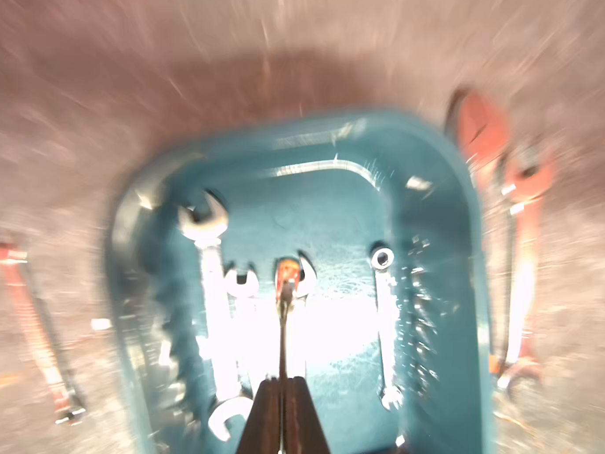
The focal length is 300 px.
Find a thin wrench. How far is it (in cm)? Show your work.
Location: (11, 258)
Edges: (4, 243), (75, 423)
Span in the image = sqrt((75 - 4)^2 + (423 - 243)^2) = 193 px
True span ≈ 11.8 cm
Depth = focal length * true span / span in the image = 300 * 11.8 / 193 = 18.3 cm
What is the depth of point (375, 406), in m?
0.21
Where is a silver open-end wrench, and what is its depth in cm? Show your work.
Location: (383, 254)
Edges: (382, 247), (393, 407)
Span in the image = sqrt((393 - 382)^2 + (407 - 247)^2) = 160 px
True span ≈ 11.1 cm
Depth = focal length * true span / span in the image = 300 * 11.1 / 160 = 20.8 cm
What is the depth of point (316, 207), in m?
0.19
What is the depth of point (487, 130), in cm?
18.5
